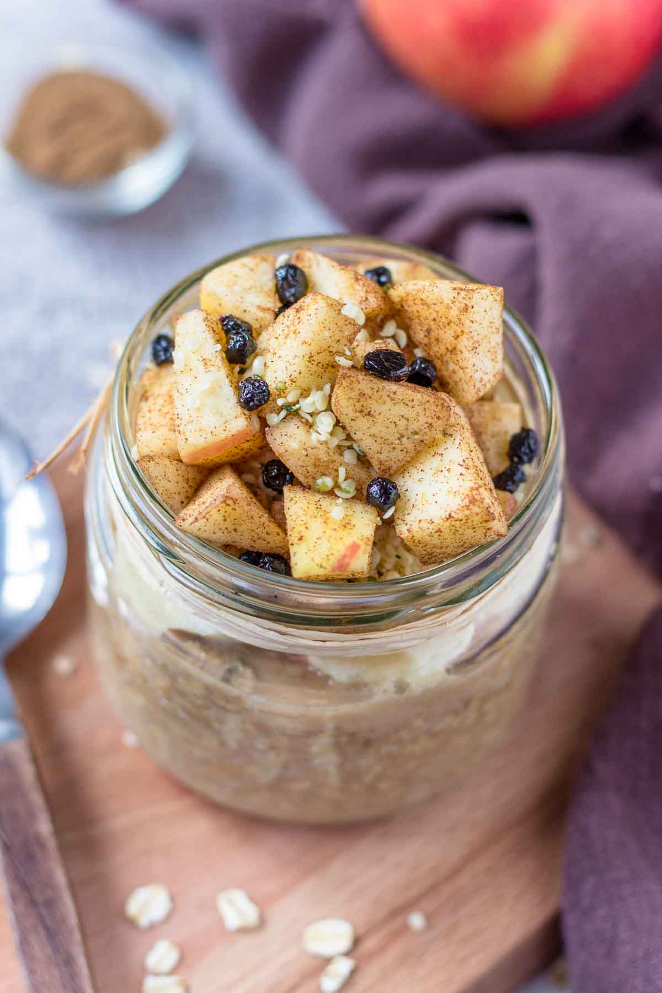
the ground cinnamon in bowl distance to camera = 500 mm.
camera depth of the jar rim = 268 mm.
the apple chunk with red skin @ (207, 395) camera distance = 275 mm.
